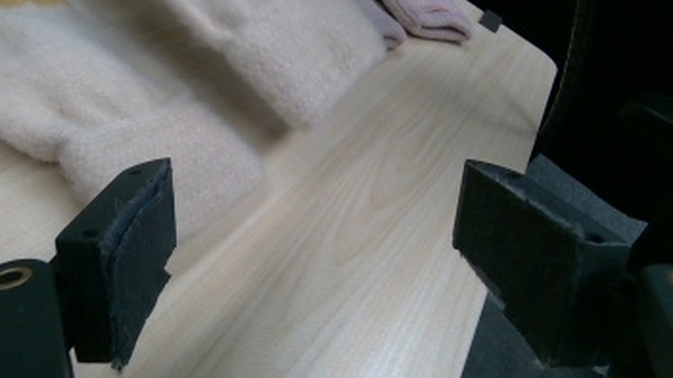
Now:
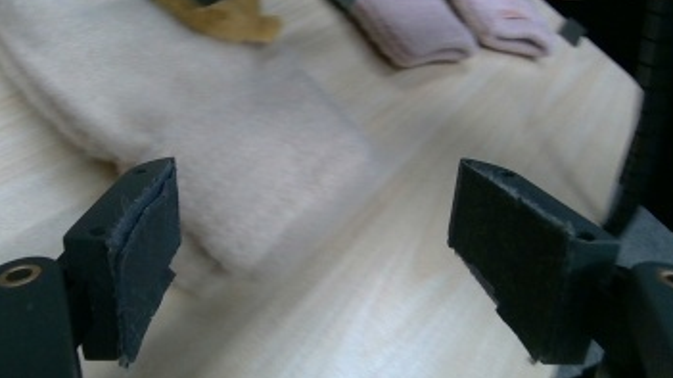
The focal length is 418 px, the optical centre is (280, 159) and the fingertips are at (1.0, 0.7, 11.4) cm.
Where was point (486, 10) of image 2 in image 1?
[411, 6]
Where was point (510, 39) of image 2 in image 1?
[435, 27]
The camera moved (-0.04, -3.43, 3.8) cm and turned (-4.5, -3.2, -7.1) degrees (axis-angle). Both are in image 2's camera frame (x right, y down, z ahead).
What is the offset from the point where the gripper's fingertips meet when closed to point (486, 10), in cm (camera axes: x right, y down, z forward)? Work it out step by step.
Match in image 1: (411, 6)
Lens distortion: small
Corrected for the turn = (411, 6) rotated by (4.5, 3.2, 7.1) degrees = (463, -16)
Disparity in y = -16 − 10 = -26 px
Pixels from centre = -16 − 159 = -175 px
Depth = (focal length × move down − pixels from centre × move ahead) ÷ disparity = (418 × (-3.43) − (-175) × 3.8) ÷ (-26) = (-1433.74 − (-665)) ÷ (-26) = -768.74 ÷ (-26) = 29.6 cm
Right of the camera ≈ 14.7 cm
Down from the camera ≈ -10.7 cm
Offset = (right, down, depth) − fingertips = (14.7, -10.7, 29.6) − (1.0, 0.7, 11.4) = (13.7, -11.4, 18.2) cm
If I closed now, would that point be between the fingertips? no
